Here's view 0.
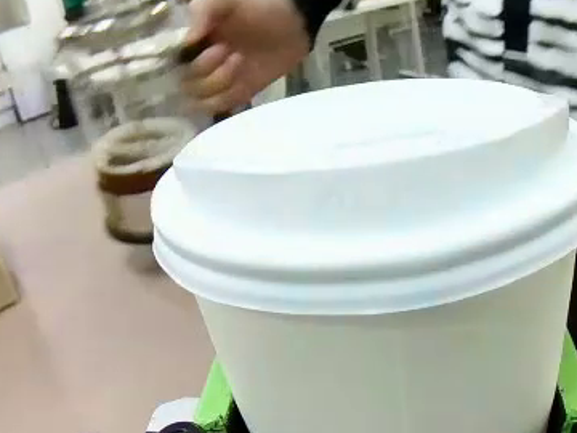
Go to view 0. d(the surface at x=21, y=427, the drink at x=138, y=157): 8 inches.
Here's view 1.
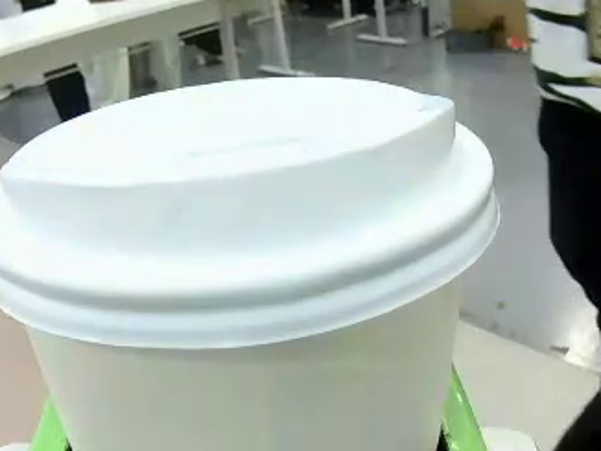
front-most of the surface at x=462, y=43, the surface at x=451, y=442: The surface at x=451, y=442.
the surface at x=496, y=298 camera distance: 72 inches.
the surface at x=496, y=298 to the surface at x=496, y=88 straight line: 78 inches.
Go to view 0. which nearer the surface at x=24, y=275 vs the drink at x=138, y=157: The drink at x=138, y=157.
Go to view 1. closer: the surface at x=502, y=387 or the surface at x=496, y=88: The surface at x=502, y=387.
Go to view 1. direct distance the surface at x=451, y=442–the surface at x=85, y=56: 64 inches.
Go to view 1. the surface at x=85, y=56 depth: 62 inches.
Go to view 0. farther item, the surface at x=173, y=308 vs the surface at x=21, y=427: The surface at x=173, y=308.
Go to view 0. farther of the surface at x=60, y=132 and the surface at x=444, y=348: The surface at x=60, y=132.
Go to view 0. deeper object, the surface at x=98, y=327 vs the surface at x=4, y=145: The surface at x=4, y=145.
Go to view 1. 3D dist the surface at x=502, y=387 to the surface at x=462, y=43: 131 inches.
